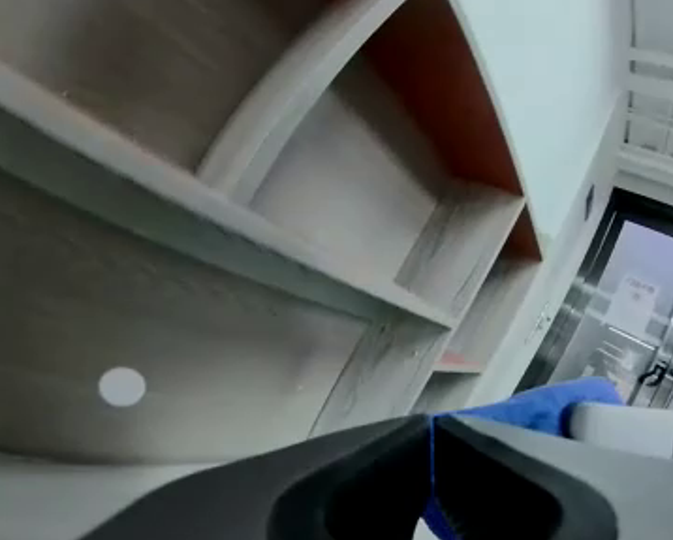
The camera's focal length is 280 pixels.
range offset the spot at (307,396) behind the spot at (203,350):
11.3 cm.
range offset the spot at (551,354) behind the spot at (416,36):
144.7 cm.
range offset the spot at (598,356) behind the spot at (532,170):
82.3 cm.
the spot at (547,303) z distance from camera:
147.2 cm.
